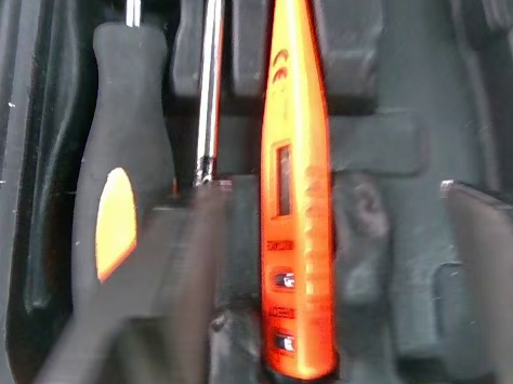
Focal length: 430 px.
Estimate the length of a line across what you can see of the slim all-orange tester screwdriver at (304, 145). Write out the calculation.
Actual size ≈ 1.8 cm
Endpoints: (261, 147), (329, 145)
Apparent size = √((329 − 261)² + (147 − 145)²) = 68 px
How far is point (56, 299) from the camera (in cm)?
9.6
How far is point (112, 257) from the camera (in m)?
0.092
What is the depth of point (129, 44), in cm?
10.6
